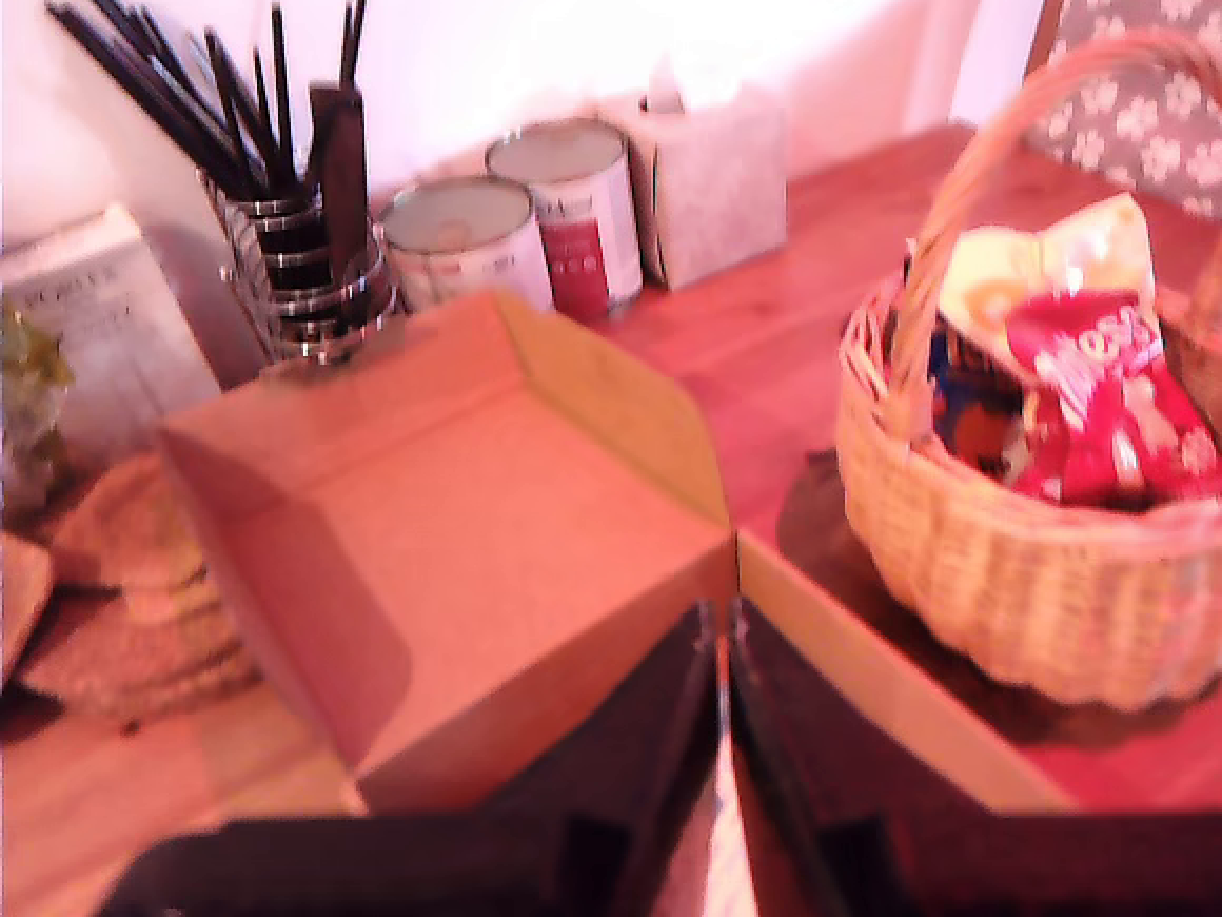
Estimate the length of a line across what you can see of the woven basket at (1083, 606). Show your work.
Actual size: about 25.4 cm
Opposite edges: (1014, 99), (1132, 709)
Size in the image = sqrt((1132 - 1014)^2 + (709 - 99)^2) = 621 px
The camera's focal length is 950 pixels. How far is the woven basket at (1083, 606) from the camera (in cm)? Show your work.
Distance = focal length * actual size / size in the image = 950 * 25.4 / 621 = 38.9 cm
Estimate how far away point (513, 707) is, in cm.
39.1
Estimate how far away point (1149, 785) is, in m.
0.395
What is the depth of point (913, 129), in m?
0.918
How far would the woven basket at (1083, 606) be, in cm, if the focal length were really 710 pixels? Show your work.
Distance = focal length * actual size / size in the image = 710 * 25.4 / 621 = 29.0 cm
